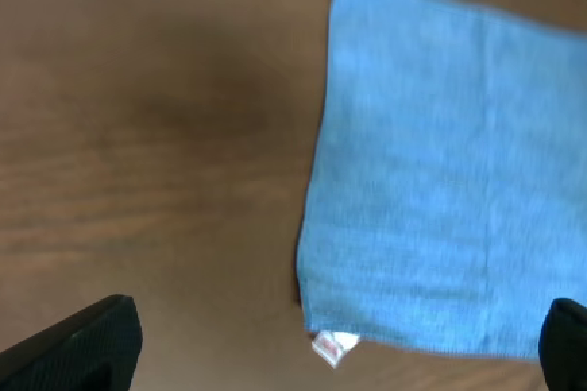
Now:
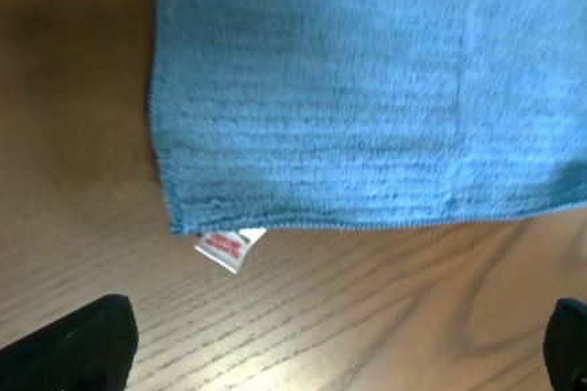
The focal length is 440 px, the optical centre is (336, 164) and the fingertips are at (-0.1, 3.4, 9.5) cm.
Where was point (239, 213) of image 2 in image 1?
[342, 322]
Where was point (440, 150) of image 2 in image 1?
[475, 299]
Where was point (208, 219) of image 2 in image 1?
[324, 322]
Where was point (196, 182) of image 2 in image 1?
[319, 301]
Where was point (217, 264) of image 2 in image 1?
[324, 359]
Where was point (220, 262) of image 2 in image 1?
[325, 356]
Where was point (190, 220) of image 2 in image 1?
[315, 321]
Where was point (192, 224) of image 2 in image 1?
[315, 323]
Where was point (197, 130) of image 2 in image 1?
[321, 269]
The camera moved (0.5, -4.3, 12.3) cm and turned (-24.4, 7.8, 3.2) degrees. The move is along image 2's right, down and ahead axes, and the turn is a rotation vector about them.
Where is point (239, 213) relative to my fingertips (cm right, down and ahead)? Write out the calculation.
Match in image 1: (342, 322)
Lens distortion: small
Without the rotation = (342, 322) rotated by (24.4, -7.8, -3.2) degrees = (286, 130)
Parallax in y = 130 - 213 = -83 px
Pixels from centre = 130 - 164 = -34 px
Depth = (focal length × move down - pixels from centre × move ahead) / parallax = (440 × (-4.3) - (-34) × 12.3) / (-83) = (-1892 - (-418.2)) / (-83) = -1473.8 / (-83) = 17.8 cm
Right of the camera = (x - centre x) × depth / focal length = (239 - 336) × 17.8 / 440 = -3.9 cm
Down from the camera = (y - centre y) × depth / focal length = (213 - 164) × 17.8 / 440 = 2.0 cm
From the fingertips = (right, down, depth) - fingertips = (-3.9, 2.0, 17.8) - (-0.1, 3.4, 9.5) = (-3.8, -1.4, 8.3) cm
Between the fingers? no
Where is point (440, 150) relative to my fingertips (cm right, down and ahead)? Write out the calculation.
Match in image 1: (475, 299)
Lens distortion: small
Without the rotation = (475, 299) rotated by (24.4, -7.8, -3.2) degrees = (409, 100)
Parallax in y = 100 - 150 = -50 px
Pixels from centre = 100 - 164 = -64 px
Depth = (focal length × move down - pixels from centre × move ahead) / parallax = (440 × (-4.3) - (-64) × 12.3) / (-50) = (-1892 - (-787.2)) / (-50) = -1104.8 / (-50) = 22.1 cm
Right of the camera = (x - centre x) × depth / focal length = (440 - 336) × 22.1 / 440 = 5.2 cm
Down from the camera = (y - centre y) × depth / focal length = (150 - 164) × 22.1 / 440 = -0.7 cm
From the fingertips = (right, down, depth) - fingertips = (5.2, -0.7, 22.1) - (-0.1, 3.4, 9.5) = (5.3, -4.1, 12.6) cm
Between the fingers? no
